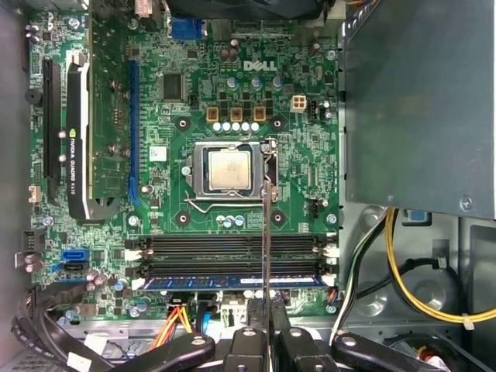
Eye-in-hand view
(1) Find the true width of the CPU socket near (230, 170). Answer in m. Leave out the unit.
Solution: 0.044
(2) longest dimension the CPU socket near (230, 170)
Answer in m. Leave out the unit.
Solution: 0.067
(3) Of the two, the power supply near (419, 101) and the motherboard near (178, 109), which is closest to the camera?
Solution: power supply
(4) Need the closer of the CPU socket near (230, 170) and the graphics card near (77, 139) to the camera.
Solution: graphics card
